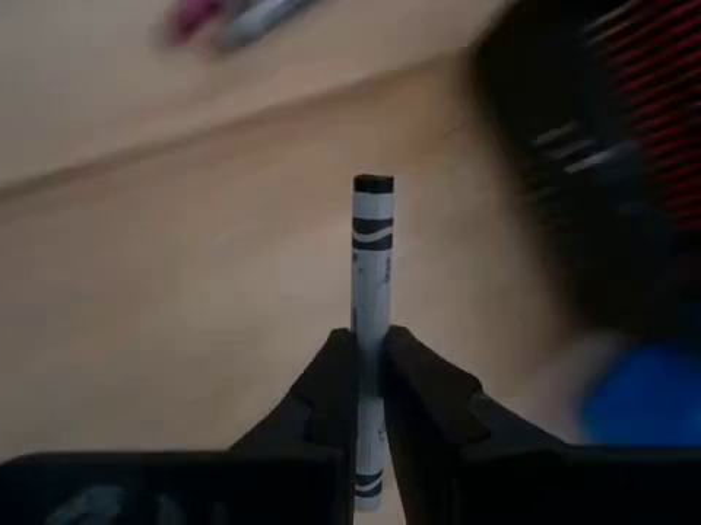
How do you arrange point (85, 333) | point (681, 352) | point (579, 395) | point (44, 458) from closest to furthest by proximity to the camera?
point (44, 458), point (85, 333), point (681, 352), point (579, 395)

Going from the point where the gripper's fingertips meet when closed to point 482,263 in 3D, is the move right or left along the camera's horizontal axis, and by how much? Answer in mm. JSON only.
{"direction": "right", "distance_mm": 51}

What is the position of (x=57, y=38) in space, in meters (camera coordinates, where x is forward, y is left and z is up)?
(0.136, 0.087, 0.067)

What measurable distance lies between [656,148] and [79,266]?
0.844 ft

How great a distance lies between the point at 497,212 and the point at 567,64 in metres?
0.089

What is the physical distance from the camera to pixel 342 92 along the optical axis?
0.180 m

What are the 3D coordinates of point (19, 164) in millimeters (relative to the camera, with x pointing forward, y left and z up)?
(129, 93, 28)

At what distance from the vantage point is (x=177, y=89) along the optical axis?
151 mm

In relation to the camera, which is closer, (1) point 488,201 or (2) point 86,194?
(2) point 86,194

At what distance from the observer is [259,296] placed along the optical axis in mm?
158

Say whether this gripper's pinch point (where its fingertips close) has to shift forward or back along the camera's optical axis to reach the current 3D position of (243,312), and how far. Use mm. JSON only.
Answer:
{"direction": "forward", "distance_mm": 45}

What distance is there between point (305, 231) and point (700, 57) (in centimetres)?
19.0

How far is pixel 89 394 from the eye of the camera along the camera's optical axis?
13.2cm

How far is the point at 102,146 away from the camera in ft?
0.457

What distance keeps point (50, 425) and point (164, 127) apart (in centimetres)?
9.4

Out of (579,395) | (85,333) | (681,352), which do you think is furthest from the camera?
(579,395)

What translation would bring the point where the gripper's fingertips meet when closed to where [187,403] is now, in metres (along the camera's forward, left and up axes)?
(0.034, 0.056, -0.024)

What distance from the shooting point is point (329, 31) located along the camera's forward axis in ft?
0.589

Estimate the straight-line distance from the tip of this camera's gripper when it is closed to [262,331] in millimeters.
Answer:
59

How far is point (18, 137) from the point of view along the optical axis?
0.129 meters

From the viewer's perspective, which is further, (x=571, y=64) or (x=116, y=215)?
(x=571, y=64)

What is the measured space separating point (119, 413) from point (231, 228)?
6.6 cm

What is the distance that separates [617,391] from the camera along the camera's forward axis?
202 millimetres

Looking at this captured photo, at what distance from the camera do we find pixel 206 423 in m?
0.146

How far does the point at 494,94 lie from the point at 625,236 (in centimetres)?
10.4

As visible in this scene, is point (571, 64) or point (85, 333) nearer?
point (85, 333)

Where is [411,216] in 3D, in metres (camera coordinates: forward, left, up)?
(0.189, -0.024, 0.018)
